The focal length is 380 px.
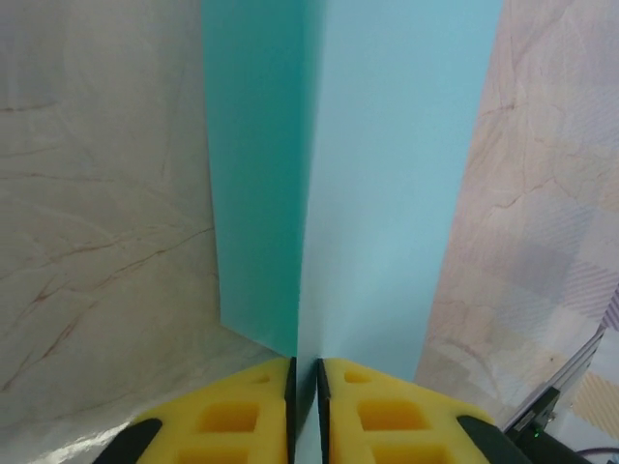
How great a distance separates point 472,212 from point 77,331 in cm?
15.2

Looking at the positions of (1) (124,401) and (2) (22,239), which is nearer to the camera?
(2) (22,239)

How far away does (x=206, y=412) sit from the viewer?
6.9 centimetres

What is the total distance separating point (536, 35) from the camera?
5.80 inches

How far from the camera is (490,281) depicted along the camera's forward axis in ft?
0.68

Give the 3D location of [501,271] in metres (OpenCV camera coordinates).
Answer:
(0.111, 0.021, 0.213)

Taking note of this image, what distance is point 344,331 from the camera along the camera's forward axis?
0.11 meters

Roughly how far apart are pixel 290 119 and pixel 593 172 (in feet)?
0.90

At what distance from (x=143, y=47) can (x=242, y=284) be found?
0.05 m

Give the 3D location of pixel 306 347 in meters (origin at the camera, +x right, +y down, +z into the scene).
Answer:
(0.001, 0.029, 0.095)

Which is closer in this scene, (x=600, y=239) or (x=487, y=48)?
(x=487, y=48)

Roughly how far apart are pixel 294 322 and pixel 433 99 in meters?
0.08

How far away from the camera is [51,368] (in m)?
0.07

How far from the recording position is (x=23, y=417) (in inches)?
2.91

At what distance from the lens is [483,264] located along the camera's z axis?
193 millimetres

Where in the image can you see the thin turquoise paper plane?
(387, 174)

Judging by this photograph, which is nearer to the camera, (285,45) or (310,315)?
(285,45)

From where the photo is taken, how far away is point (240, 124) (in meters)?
0.08
